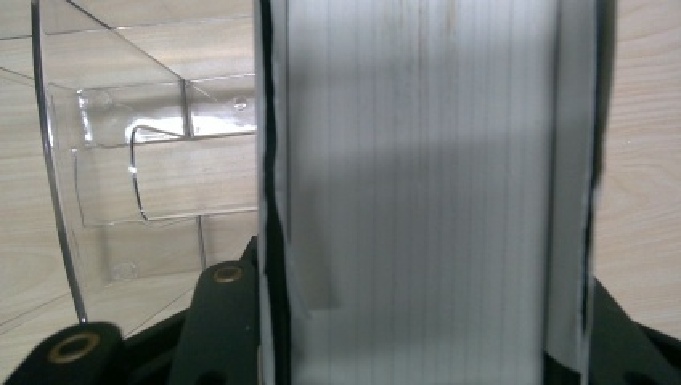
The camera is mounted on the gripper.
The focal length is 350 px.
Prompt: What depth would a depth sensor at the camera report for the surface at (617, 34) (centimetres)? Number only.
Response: 25.4

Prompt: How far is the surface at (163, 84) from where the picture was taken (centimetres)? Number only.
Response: 24.5

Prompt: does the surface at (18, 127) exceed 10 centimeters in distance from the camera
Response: Yes

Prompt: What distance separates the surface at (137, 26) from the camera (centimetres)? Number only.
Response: 24.3

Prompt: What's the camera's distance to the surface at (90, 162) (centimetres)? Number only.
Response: 24.5

